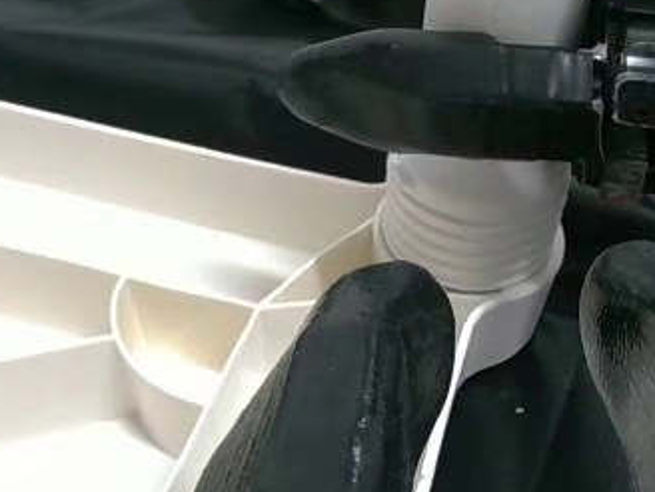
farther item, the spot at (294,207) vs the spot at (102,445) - the spot at (294,207)
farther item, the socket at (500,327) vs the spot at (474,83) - the socket at (500,327)
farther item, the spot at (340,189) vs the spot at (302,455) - the spot at (340,189)
